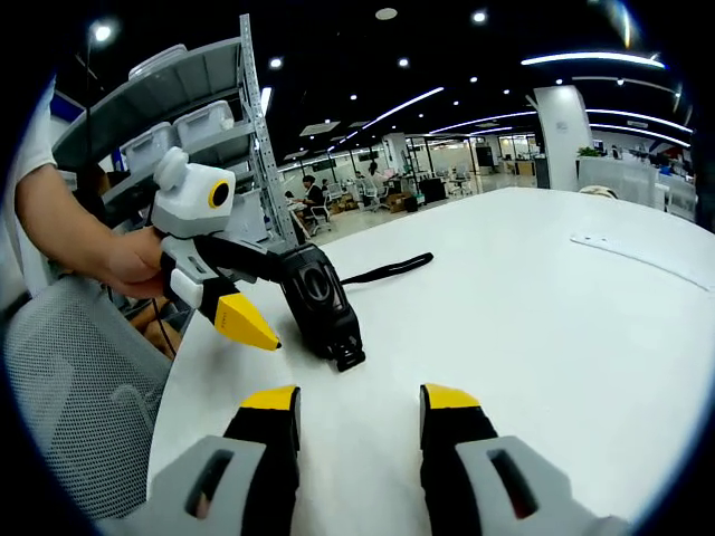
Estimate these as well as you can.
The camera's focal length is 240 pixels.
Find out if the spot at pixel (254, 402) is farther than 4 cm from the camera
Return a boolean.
True
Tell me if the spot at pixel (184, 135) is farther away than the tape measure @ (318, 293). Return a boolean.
True
